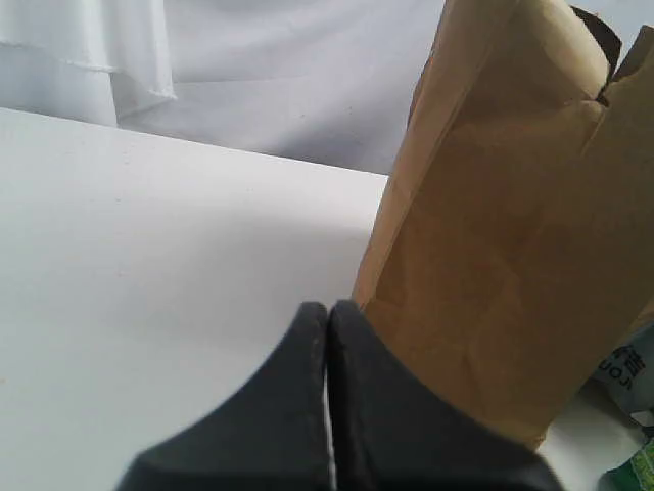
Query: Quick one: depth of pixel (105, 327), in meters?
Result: 0.370
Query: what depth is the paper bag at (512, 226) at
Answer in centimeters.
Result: 24.5
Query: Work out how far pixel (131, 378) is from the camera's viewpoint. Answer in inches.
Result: 13.2
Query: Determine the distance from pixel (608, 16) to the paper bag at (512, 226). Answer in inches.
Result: 26.5
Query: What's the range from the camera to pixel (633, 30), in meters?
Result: 0.759
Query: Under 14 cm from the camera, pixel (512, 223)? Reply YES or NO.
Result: NO
